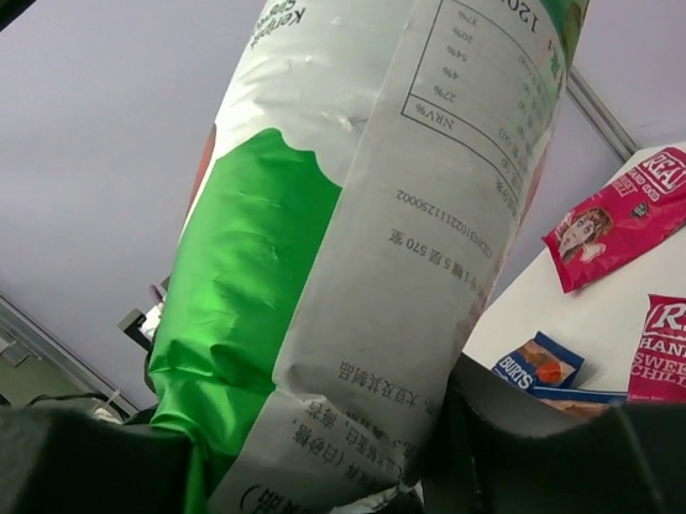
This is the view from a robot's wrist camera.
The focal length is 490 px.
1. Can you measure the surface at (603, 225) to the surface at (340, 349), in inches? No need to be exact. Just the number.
31
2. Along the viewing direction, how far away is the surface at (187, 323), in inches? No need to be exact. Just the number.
3
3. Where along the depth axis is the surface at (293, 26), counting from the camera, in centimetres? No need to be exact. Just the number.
10
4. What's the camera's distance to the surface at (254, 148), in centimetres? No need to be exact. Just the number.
9
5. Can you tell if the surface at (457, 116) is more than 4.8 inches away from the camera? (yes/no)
No.
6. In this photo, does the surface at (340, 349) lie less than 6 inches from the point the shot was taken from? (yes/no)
Yes.
